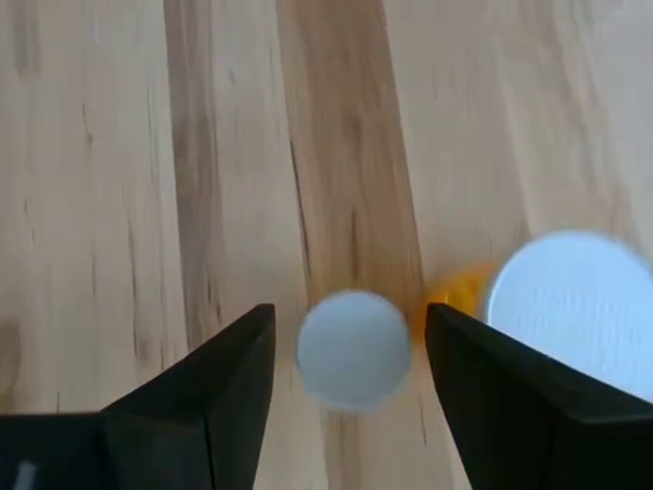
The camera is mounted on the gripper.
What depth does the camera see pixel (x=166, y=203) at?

~0.16 meters.

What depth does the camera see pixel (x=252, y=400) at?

~0.08 meters.

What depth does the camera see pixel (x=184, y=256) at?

~0.16 meters.

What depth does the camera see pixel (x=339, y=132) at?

~0.17 meters.

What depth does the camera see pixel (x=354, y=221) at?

~0.16 meters.

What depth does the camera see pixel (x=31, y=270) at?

~0.15 meters.

